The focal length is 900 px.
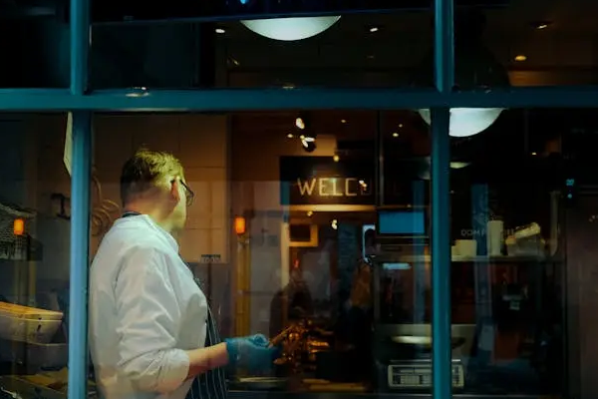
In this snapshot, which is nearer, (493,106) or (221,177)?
(493,106)

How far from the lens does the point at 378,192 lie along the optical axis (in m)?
6.01

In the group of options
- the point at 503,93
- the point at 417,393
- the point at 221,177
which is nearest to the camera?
the point at 503,93

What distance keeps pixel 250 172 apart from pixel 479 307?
1.75m

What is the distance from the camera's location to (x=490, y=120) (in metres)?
3.35

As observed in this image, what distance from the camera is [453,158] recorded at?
2.81 meters

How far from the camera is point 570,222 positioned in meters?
6.21

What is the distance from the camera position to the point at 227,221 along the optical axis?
5826 mm

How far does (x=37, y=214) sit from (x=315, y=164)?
7.79 feet

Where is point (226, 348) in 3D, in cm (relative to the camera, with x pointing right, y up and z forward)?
(-27, -55, 335)

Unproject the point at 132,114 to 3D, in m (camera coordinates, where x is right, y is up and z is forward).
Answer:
(-0.49, 0.25, 2.58)

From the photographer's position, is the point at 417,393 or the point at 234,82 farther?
the point at 417,393

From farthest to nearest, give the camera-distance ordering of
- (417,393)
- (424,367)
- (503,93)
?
1. (417,393)
2. (424,367)
3. (503,93)

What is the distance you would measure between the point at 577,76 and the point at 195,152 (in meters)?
2.03

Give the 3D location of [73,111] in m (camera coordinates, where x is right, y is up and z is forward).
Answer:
(-0.61, 0.24, 2.40)

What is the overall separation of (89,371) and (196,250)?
200 centimetres

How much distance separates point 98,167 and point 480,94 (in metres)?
1.10

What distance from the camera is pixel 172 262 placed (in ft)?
10.6

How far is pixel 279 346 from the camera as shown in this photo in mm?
5396

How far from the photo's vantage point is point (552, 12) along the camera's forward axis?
390 cm

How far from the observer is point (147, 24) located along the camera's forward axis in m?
2.50

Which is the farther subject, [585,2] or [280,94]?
[585,2]

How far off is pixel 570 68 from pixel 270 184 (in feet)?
11.1
